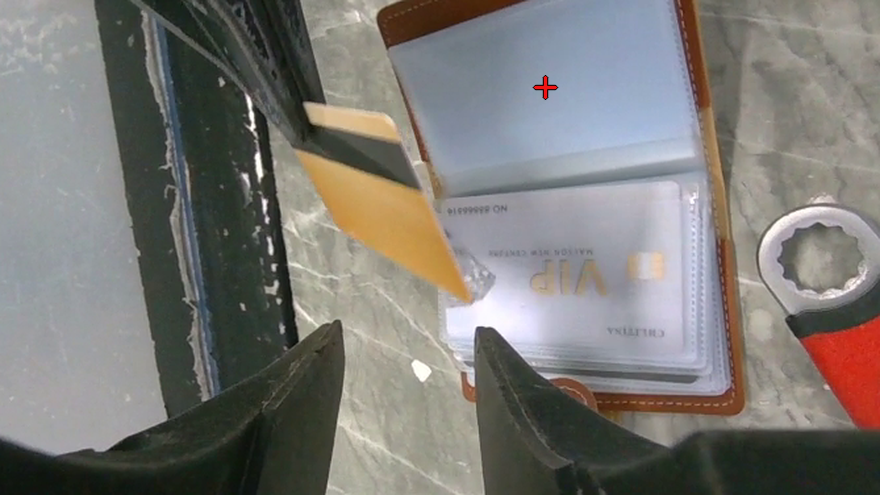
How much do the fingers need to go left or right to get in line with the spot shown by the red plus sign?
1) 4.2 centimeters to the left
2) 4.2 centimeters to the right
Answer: 2
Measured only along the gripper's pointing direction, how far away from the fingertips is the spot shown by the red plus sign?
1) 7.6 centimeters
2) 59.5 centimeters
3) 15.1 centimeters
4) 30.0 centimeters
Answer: 1
